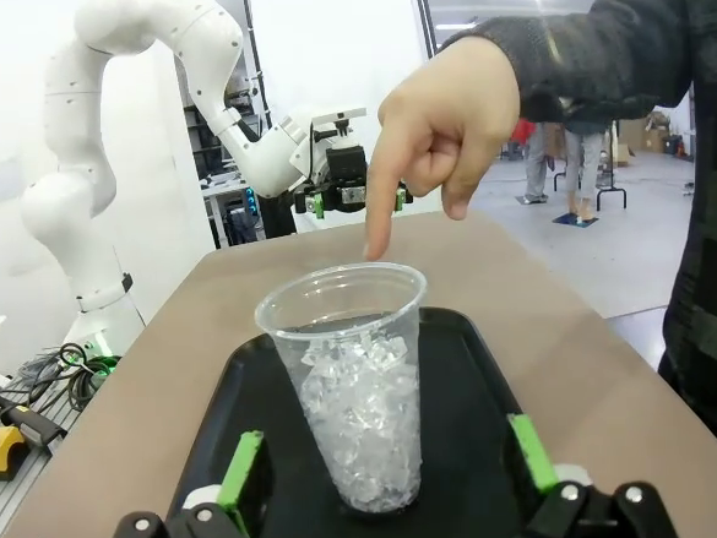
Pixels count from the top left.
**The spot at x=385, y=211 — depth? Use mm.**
265 mm.

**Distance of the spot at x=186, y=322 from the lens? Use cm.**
59.0 cm.

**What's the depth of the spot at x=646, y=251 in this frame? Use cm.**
282.6 cm.

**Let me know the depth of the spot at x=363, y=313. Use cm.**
25.1 cm.

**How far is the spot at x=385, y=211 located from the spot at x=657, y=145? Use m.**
7.990 m.

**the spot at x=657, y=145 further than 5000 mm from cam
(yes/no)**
Yes.

